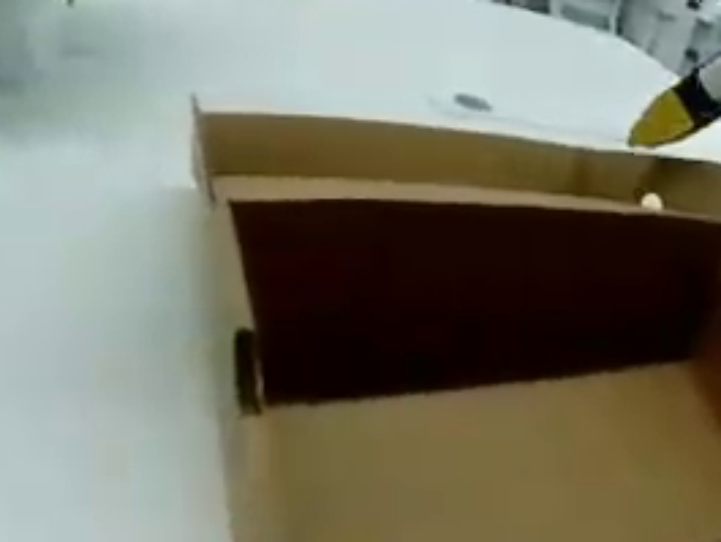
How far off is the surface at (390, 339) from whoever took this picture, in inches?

The surface at (390, 339) sits about 10 in away.

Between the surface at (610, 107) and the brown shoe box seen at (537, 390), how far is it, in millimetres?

Around 554 mm, point to point.

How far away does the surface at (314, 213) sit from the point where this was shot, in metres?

I'd say 0.20 m.

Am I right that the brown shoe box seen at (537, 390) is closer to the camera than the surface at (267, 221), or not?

No.

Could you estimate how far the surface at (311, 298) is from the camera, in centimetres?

It's about 22 cm away.

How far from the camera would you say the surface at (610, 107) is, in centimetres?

Looks like 69 cm.

